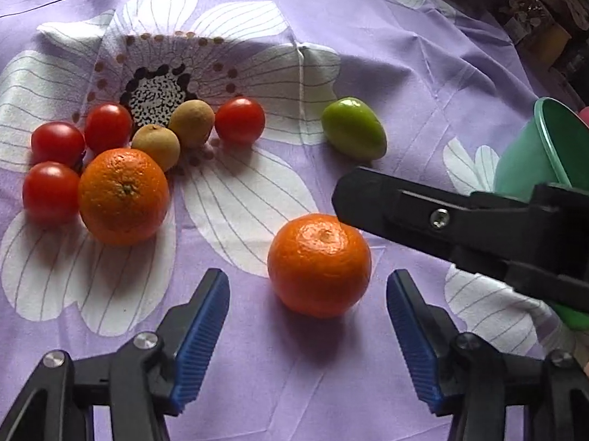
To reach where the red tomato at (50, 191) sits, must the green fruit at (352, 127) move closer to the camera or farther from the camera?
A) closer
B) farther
A) closer
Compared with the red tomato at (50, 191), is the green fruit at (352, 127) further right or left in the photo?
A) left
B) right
B) right
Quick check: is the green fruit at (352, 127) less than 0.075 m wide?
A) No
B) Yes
B) Yes
